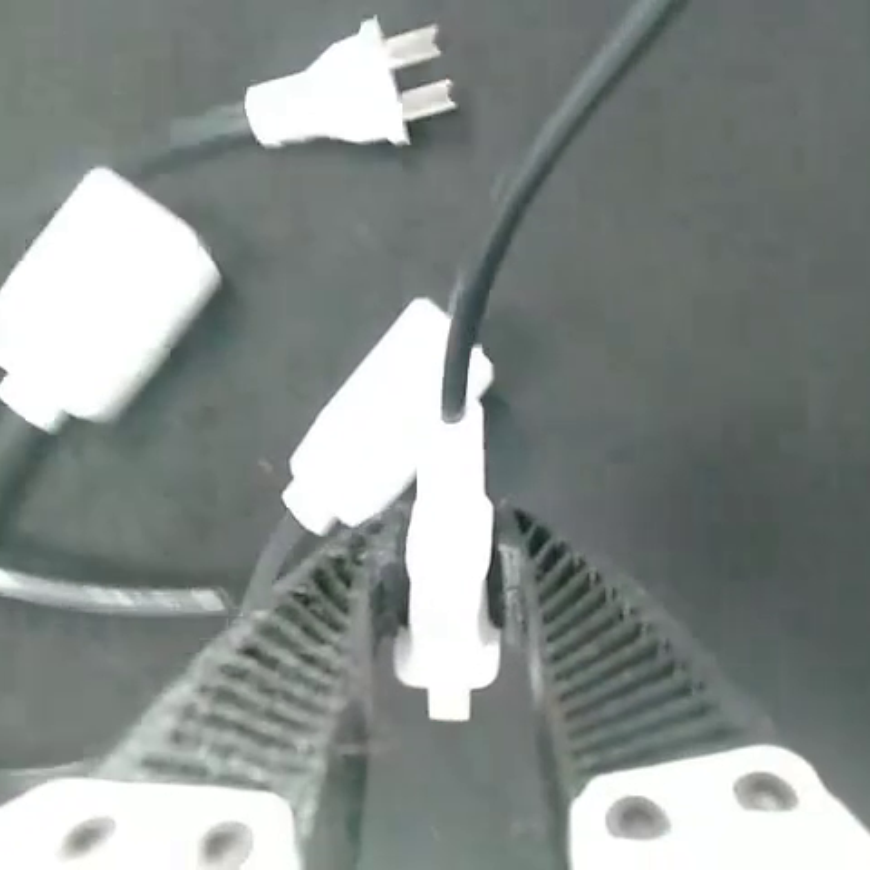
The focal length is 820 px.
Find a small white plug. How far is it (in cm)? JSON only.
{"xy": [347, 98], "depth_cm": 20.9}
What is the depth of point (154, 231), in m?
0.19
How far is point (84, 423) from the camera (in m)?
0.20
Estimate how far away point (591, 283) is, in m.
0.22
